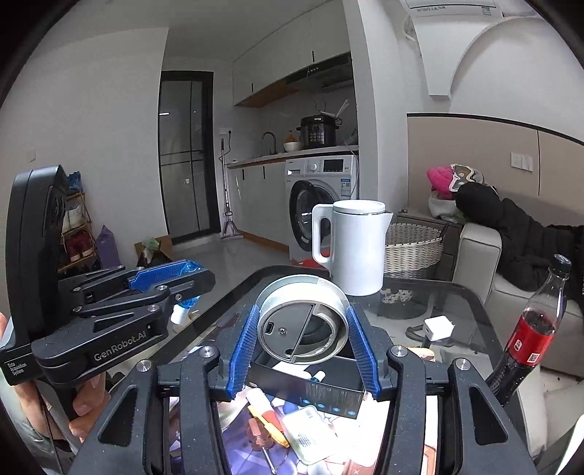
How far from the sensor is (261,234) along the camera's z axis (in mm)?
2314

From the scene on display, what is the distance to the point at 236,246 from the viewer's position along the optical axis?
2371 millimetres

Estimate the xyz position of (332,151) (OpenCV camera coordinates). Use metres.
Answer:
(0.199, -0.669, 1.369)

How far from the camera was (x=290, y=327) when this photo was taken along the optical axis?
120 mm

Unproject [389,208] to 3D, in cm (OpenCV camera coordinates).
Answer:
(55.6, -28.8, 134.5)

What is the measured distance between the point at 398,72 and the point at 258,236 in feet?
6.792

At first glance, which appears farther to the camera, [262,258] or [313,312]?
[262,258]

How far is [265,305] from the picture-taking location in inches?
4.65

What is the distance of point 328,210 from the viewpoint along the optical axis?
559 mm

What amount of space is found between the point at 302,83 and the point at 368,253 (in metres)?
1.903

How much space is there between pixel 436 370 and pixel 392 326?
39.8 centimetres

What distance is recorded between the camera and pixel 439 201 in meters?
1.115

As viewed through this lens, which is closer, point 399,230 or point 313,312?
point 313,312

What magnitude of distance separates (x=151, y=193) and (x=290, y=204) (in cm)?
113.3

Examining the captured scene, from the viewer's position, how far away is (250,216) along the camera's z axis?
2379 millimetres

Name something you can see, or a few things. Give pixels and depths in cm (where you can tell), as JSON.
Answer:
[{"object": "cola bottle", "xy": [526, 334]}, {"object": "open black box", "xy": [321, 387], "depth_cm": 23.1}, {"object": "white charger", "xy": [438, 327], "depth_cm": 36.9}]

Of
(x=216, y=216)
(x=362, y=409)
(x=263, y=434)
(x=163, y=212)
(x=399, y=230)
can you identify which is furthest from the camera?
(x=216, y=216)

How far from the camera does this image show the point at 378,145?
1.102m
